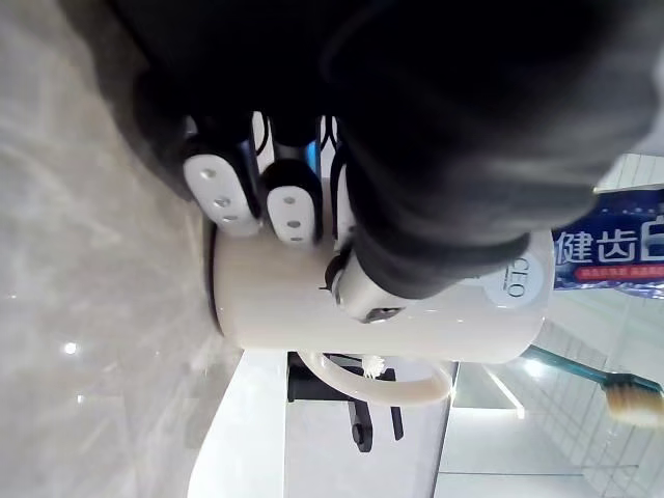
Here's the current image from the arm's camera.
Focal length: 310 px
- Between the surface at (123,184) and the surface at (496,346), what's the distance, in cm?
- 16.6 cm
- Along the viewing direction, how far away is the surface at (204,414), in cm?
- 13.6 cm
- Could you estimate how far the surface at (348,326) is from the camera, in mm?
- 153 mm
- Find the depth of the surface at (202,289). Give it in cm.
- 14.0 cm
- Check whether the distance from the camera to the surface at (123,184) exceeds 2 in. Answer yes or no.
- yes
